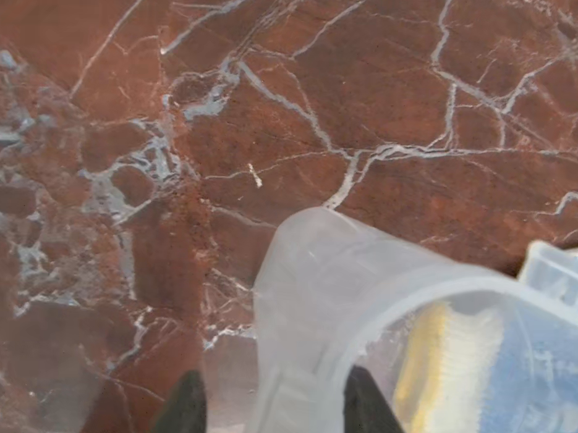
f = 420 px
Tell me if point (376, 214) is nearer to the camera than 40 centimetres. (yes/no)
Yes.
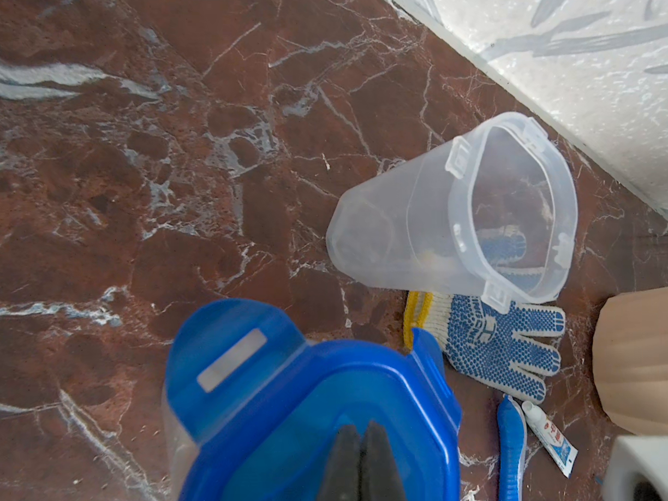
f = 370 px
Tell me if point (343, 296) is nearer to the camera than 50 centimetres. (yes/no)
Yes.
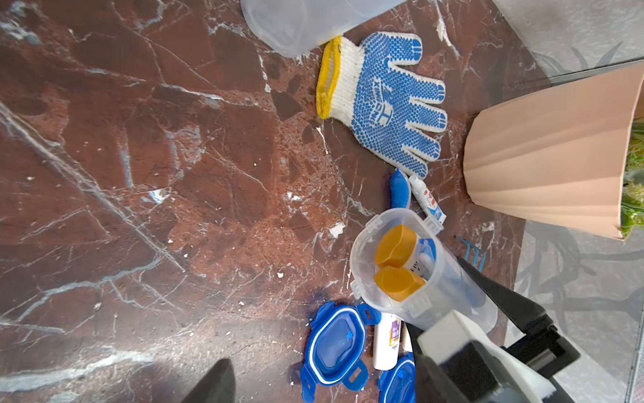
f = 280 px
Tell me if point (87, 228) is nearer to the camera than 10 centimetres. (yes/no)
No.
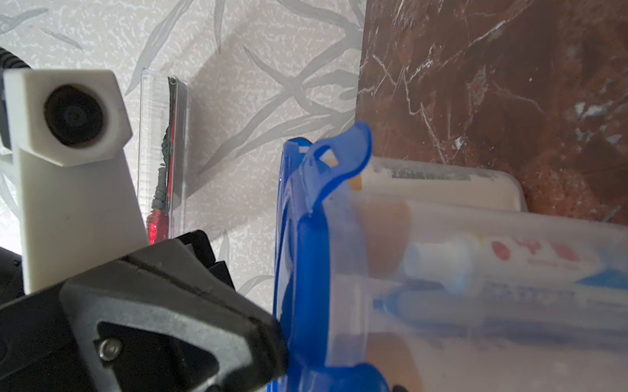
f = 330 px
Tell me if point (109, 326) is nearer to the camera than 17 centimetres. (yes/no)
Yes.
